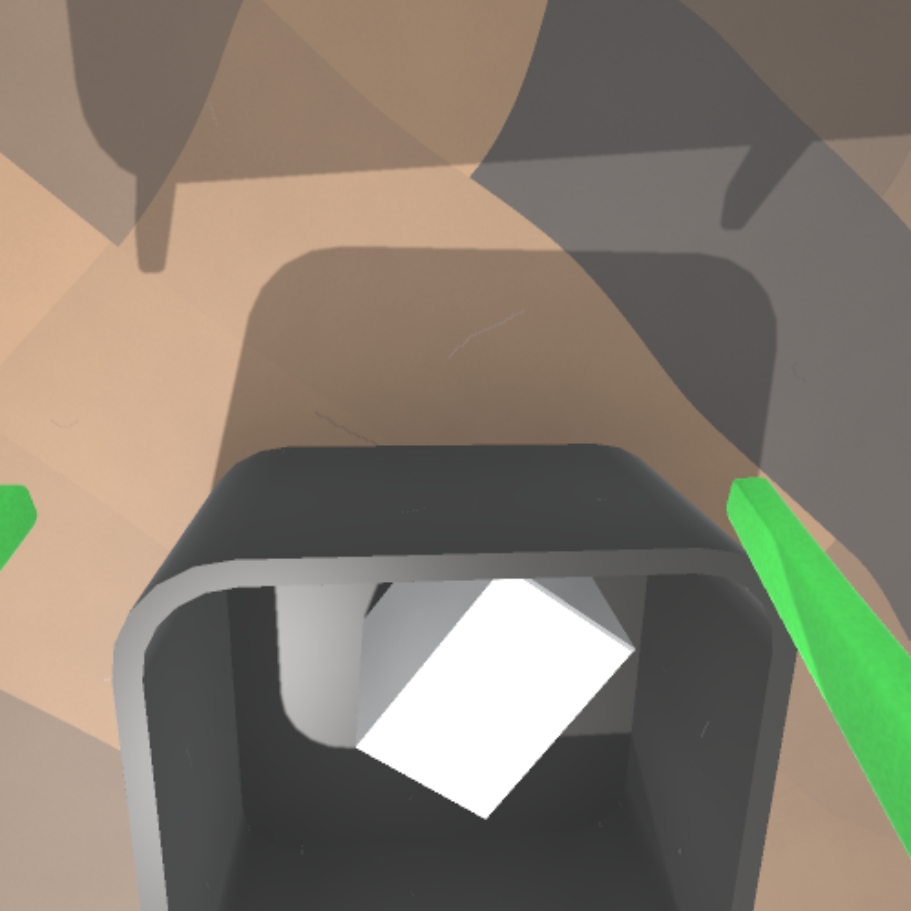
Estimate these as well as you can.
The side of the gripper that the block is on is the right.
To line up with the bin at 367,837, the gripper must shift left.
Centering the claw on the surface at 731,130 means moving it 72 millimeters to the right and 43 millimeters up.
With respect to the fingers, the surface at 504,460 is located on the right.
